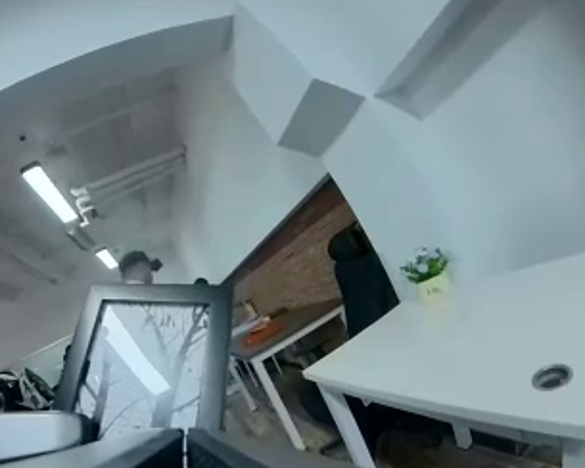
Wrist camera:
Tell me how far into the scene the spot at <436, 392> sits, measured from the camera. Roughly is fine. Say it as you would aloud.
Forty-nine centimetres

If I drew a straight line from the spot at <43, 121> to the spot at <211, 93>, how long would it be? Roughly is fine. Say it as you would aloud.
One hundred fifty centimetres

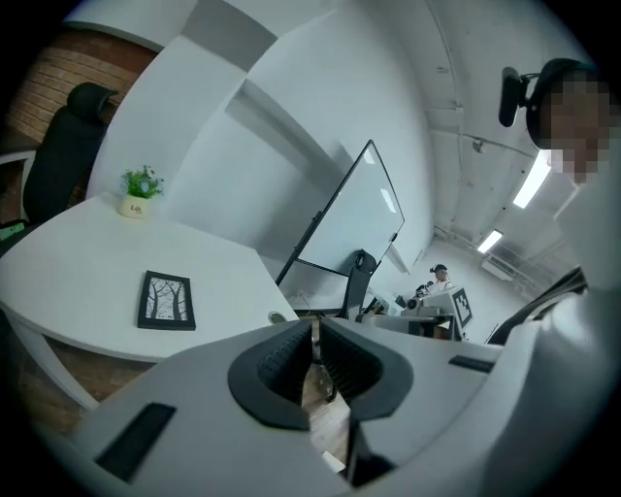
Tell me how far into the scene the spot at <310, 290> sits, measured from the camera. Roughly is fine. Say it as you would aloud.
One hundred fifty-eight centimetres

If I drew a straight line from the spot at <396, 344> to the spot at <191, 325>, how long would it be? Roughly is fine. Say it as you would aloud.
Thirty-four centimetres

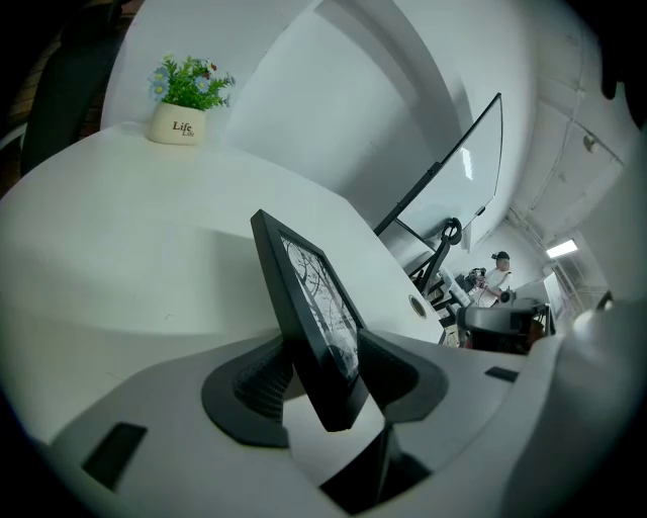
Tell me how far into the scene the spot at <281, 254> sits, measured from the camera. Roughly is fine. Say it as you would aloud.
Eleven centimetres

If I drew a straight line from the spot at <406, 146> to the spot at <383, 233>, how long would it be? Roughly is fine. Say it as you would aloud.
Seventy-two centimetres

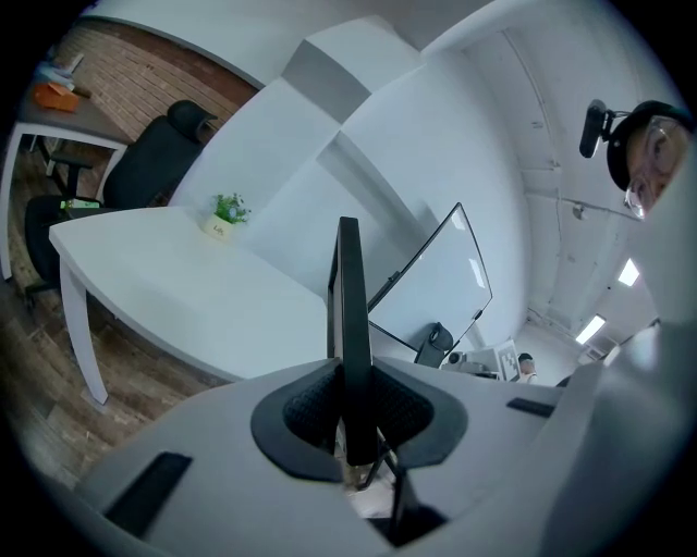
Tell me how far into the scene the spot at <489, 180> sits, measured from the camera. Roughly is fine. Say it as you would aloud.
One hundred three centimetres

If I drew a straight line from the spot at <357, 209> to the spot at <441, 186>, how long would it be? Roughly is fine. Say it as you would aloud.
Fifty-eight centimetres

